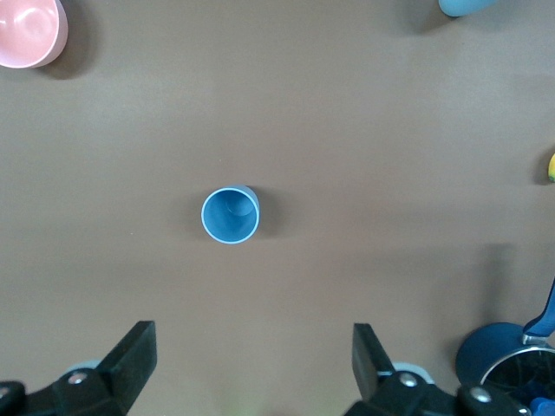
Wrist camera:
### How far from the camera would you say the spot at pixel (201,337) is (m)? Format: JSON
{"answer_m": 0.619}

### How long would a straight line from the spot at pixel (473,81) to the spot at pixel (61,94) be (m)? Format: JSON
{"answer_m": 0.645}

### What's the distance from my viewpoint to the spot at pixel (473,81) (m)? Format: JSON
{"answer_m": 0.510}

